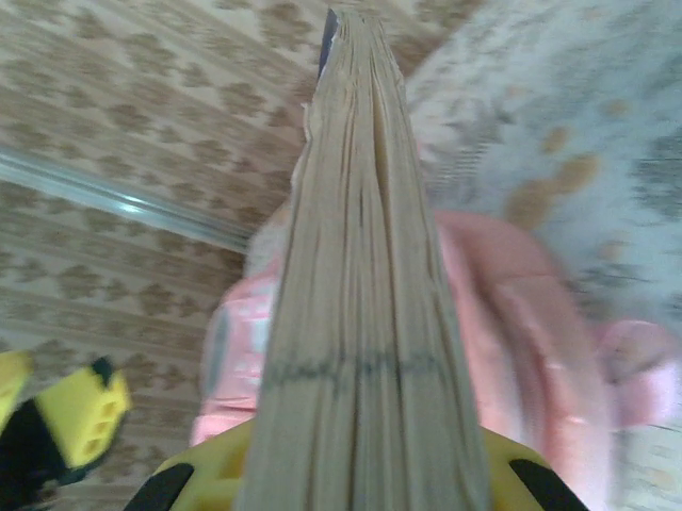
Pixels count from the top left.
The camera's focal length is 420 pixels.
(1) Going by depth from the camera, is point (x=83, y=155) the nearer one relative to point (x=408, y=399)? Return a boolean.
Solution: False
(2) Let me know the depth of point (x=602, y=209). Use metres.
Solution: 0.277 metres
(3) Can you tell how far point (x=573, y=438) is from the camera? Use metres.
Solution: 0.203 metres
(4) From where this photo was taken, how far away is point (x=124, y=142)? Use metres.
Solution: 0.713 metres
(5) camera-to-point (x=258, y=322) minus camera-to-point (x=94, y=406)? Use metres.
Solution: 0.177 metres
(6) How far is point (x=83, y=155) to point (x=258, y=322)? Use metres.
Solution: 0.556 metres
